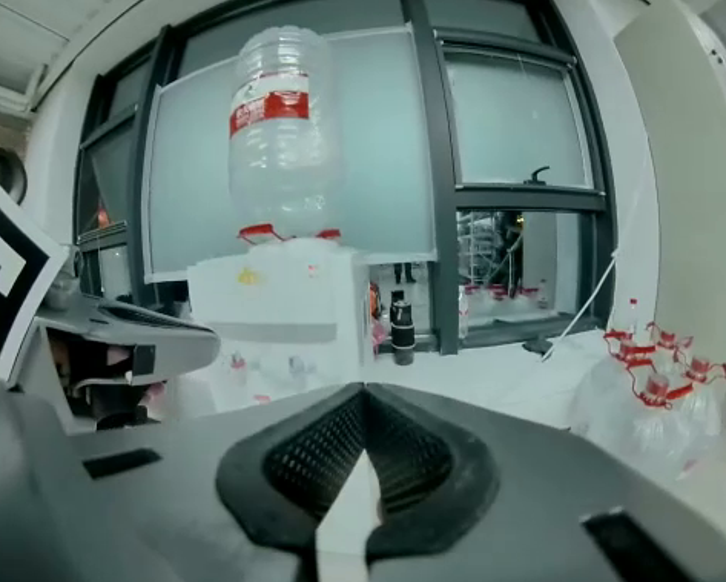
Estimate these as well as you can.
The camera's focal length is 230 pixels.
- Can you tell how far the spot at (410, 314) is from the camera?
- 0.865 metres.
- Which lies at a shorter distance from the camera: the spot at (495, 251) or the dispenser at (280, 303)?
- The dispenser at (280, 303).
- What's the z-distance of the spot at (289, 201) from the camera?
- 0.365 metres.
